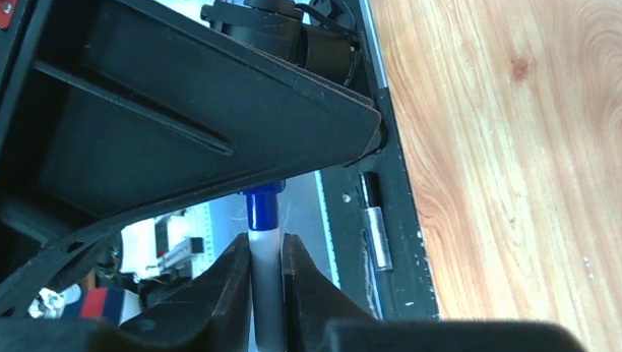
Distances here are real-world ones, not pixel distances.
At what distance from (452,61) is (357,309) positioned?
30.2 cm

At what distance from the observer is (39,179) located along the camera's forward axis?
0.347ft

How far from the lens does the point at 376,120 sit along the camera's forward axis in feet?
0.35

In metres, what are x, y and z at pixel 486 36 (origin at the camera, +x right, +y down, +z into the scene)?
(0.125, -0.100, 0.320)

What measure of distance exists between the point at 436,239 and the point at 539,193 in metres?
0.09

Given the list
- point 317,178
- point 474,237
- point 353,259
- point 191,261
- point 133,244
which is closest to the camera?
point 474,237

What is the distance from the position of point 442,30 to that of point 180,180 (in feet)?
1.00

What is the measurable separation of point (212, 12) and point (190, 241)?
53.4 centimetres

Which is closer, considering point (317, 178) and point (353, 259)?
point (353, 259)

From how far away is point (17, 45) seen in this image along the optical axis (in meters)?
0.09

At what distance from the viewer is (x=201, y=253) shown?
783 millimetres

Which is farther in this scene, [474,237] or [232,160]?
[474,237]

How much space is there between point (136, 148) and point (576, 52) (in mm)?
267

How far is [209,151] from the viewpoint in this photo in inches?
4.14

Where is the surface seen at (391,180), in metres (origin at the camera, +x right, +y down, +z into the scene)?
(0.071, 0.004, 0.395)

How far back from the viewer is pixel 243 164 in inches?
4.16

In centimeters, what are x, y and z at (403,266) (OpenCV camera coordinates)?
(7.9, 7.7, 37.8)

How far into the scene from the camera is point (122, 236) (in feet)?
3.24

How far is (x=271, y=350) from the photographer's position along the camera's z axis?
0.390 ft

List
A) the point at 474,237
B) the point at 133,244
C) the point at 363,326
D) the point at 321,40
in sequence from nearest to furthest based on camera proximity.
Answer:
the point at 363,326, the point at 474,237, the point at 321,40, the point at 133,244

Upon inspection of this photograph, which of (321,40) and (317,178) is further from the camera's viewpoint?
(317,178)

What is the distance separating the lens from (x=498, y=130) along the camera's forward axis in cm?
30.9

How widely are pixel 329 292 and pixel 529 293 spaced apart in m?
0.24
